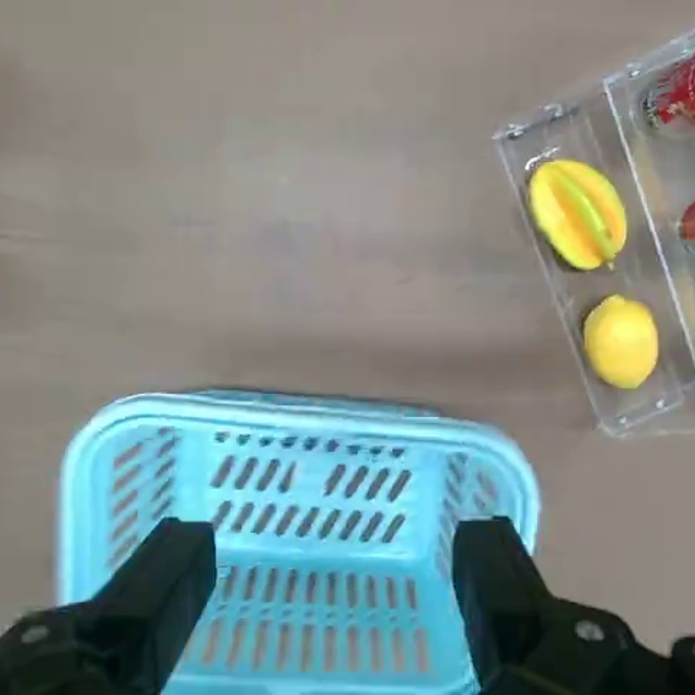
Without touching the camera, which way should the yellow fruit located at <621, 336> be moved sideways so that it's centred horizontally in the frame?
Answer: left
In this gripper camera view, is the yellow fruit located at <621, 336> too wide to fit between fingers that open to 10 cm? Reply YES or NO.
Answer: NO
